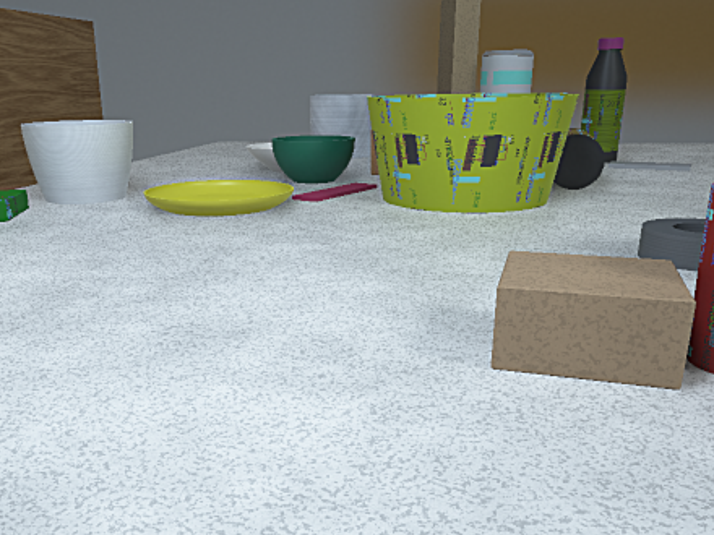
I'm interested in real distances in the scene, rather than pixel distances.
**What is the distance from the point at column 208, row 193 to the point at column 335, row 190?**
12 cm

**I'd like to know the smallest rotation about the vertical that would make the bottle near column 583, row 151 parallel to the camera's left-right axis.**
77 degrees

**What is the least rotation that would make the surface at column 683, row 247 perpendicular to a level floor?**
0 degrees

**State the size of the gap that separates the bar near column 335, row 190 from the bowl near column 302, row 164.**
3 cm

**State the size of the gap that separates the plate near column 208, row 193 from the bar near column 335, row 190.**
1 cm

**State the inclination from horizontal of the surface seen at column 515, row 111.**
80 degrees

